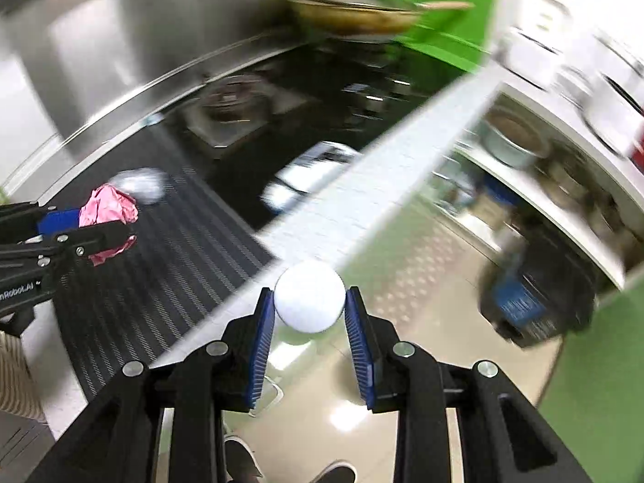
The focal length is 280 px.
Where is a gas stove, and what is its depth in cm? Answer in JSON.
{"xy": [242, 131], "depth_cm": 43.4}
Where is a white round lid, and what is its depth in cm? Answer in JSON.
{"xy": [308, 293], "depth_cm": 12.1}
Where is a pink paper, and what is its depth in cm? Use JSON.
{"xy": [106, 204], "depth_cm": 15.2}
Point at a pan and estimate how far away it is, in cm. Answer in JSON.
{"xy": [349, 12], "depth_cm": 44.3}
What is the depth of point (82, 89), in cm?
37.6
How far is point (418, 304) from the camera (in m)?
1.053
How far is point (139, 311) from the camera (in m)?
0.277
